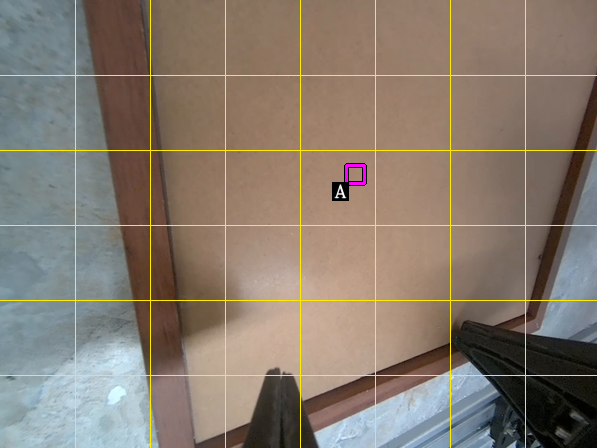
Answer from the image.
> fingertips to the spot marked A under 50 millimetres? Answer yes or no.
No
